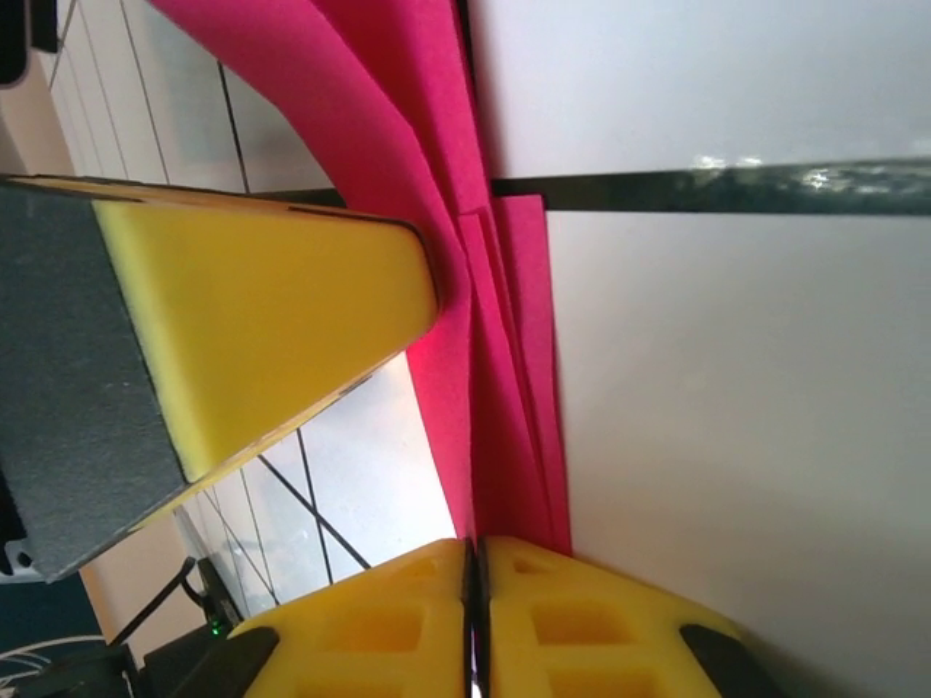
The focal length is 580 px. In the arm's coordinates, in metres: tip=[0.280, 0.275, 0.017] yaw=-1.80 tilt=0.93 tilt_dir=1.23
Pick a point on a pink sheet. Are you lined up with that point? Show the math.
Pink sheet: pixel (367, 79)
Where the gripper would land if it went straight down: (512, 548)
Gap right in the picture ≈ -0.019 m
Gap up in the picture ≈ 0.074 m
Picture right, in the arm's axes = (cos(yaw), sin(yaw)) = (cos(-1.80), sin(-1.80)) = (-0.227, -0.974)
Picture up, in the arm's axes = (-sin(yaw), cos(yaw)) = (0.974, -0.227)
Move = gap right × picture right + gap up × picture up = -0.019 × (-0.227, -0.974) + 0.074 × (0.974, -0.227) = (0.076, 0.002) m
Target = tip + move = (0.280, 0.275) + (0.076, 0.002) = (0.356, 0.277) m
Length of the move = √(0.076² + 0.002²) = 0.076 m
Lined up (within 0.02 m)? 0.076 ≥ 0.02, so no
